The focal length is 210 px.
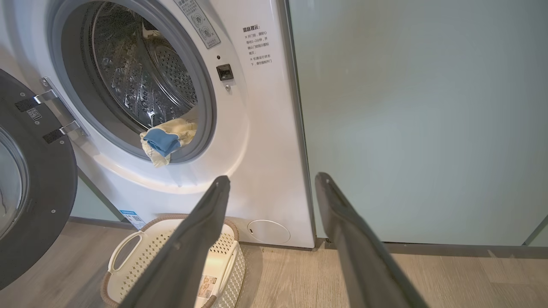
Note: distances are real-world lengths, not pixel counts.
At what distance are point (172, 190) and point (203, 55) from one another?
35.3 centimetres

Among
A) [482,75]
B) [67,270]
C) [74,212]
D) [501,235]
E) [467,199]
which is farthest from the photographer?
[74,212]

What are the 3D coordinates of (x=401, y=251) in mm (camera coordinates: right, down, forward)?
(319, 244, 518)

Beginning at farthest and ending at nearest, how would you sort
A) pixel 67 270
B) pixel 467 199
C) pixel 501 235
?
pixel 67 270, pixel 501 235, pixel 467 199

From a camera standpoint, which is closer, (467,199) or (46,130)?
(467,199)

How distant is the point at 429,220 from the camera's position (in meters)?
0.403

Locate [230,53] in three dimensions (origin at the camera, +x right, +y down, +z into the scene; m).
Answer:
(-0.063, -0.147, 0.304)

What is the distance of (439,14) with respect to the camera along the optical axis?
0.216 metres

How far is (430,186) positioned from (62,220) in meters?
0.759

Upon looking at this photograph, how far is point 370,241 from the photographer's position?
7.0 centimetres

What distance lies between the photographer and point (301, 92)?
300 millimetres

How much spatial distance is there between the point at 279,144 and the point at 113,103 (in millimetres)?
436

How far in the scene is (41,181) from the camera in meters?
0.413

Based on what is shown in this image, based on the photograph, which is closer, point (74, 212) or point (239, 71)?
point (239, 71)

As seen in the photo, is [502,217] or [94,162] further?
[94,162]

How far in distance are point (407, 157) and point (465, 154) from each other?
8.0cm

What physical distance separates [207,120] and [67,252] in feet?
2.816

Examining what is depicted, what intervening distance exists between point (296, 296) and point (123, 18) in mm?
688

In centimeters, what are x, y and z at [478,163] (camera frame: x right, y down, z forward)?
(31.4, 1.3, 31.2)

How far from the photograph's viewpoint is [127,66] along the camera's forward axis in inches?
17.49

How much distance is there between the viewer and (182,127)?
471mm

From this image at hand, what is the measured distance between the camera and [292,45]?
0.267 meters

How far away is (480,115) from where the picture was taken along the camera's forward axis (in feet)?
0.886
